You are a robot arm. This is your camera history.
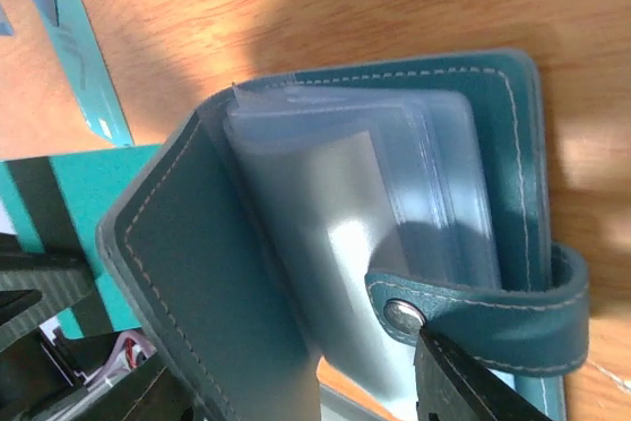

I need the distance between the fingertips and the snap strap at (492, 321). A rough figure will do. 38 mm.
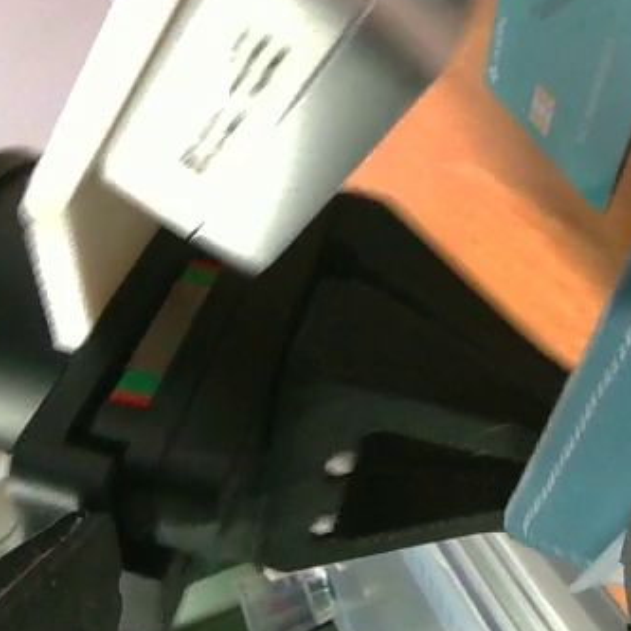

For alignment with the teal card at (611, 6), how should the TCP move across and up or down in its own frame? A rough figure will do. Right 46 mm and up 58 mm.
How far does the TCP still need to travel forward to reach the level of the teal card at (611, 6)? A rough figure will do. 82 mm.
